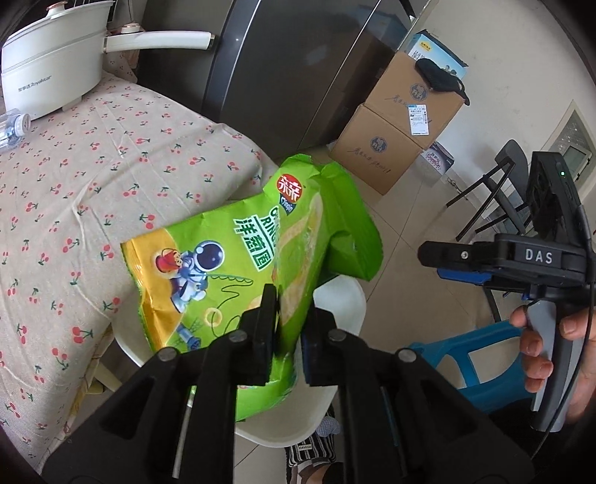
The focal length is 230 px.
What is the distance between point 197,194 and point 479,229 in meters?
2.148

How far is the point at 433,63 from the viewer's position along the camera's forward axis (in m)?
0.560

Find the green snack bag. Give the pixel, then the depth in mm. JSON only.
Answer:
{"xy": [238, 268], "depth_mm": 137}

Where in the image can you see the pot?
(48,71)

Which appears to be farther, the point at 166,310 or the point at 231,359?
the point at 166,310

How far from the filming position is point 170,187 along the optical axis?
7.51 inches

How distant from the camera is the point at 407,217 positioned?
0.998 meters

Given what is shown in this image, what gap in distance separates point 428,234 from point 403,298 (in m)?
0.502

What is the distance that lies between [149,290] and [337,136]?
114.1 centimetres

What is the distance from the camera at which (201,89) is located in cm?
40.6

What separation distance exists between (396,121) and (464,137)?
5.346 feet

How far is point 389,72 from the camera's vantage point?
65.5 cm

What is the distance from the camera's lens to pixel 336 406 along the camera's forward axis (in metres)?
0.370

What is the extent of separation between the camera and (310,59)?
0.453 m

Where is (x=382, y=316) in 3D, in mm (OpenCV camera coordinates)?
(278, 242, 602)

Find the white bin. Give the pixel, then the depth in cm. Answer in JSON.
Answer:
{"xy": [343, 298], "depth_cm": 29.2}

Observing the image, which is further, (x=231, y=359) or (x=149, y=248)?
(x=149, y=248)

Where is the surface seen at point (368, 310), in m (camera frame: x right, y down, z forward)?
(0.226, 0.217, 0.596)

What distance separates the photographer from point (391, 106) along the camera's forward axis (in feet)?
2.438

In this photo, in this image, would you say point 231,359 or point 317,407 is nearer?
point 231,359
